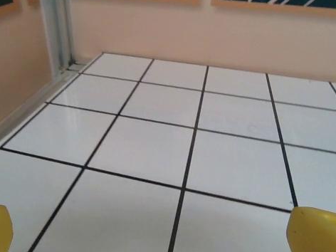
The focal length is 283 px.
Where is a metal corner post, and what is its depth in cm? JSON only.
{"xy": [54, 9], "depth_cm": 49.0}
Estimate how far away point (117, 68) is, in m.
0.483
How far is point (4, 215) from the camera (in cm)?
9.0
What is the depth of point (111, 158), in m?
0.293
